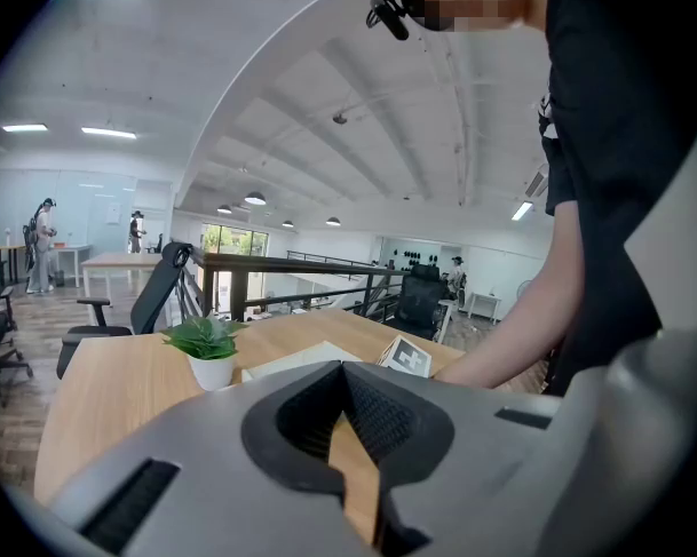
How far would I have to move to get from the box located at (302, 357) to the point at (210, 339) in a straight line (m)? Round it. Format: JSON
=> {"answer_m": 0.2}
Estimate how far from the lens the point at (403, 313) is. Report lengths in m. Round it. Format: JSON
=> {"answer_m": 2.1}
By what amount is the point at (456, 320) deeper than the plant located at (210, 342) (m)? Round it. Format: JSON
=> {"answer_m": 3.8}
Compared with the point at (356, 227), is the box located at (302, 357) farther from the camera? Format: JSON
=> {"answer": false}
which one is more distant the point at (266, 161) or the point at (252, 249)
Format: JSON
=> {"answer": "point at (252, 249)"}
